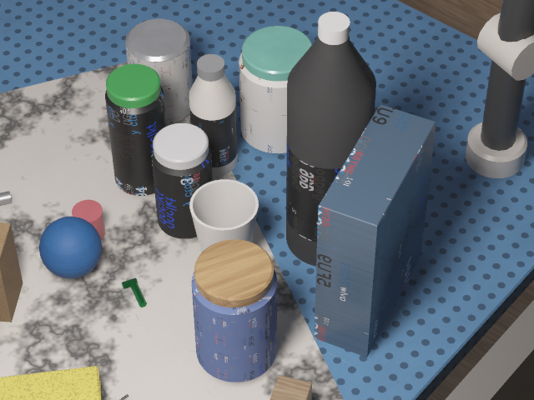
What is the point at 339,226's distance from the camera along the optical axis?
4.485ft

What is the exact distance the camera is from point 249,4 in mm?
1875

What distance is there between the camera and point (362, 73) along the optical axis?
4.621 ft

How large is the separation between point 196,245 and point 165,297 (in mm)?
79

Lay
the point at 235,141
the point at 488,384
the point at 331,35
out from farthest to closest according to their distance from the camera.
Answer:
1. the point at 235,141
2. the point at 331,35
3. the point at 488,384

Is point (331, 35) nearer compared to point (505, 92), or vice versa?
point (331, 35)

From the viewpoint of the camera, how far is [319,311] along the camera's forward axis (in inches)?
58.02

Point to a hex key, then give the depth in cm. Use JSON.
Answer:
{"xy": [135, 291], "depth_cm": 154.5}

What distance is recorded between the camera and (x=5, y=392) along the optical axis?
4.676 ft

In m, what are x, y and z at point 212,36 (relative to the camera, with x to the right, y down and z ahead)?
(-0.069, -0.207, 1.834)

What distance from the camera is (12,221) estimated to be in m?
1.623

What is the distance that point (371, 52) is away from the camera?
1.811 metres

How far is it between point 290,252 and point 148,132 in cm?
20.4

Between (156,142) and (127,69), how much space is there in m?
0.095

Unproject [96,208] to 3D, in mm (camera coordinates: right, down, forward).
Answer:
(-186, 10, 1587)

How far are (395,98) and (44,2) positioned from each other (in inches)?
18.84

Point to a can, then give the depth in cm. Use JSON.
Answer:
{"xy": [167, 59], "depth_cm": 164.5}

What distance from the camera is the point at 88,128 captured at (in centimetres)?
172.2

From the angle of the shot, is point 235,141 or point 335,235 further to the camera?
point 235,141
